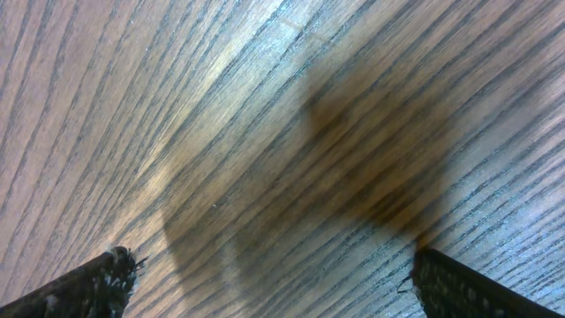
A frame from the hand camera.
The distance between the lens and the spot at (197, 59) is 0.10 m.
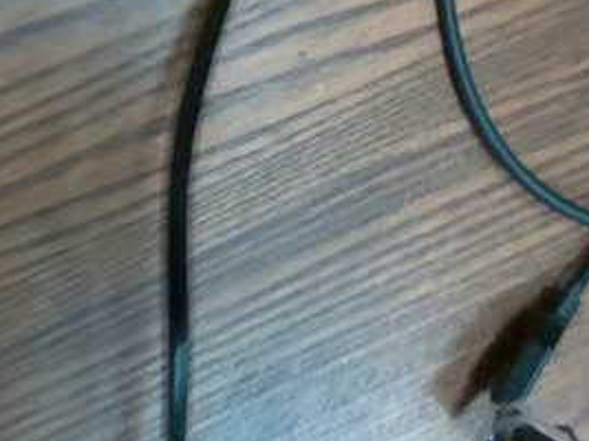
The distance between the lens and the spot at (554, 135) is 0.19 m.
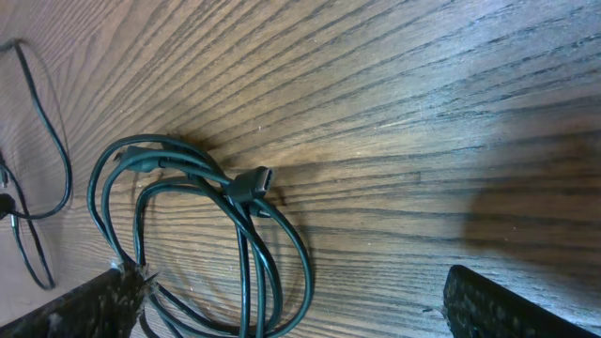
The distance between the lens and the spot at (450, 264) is 0.11 m.
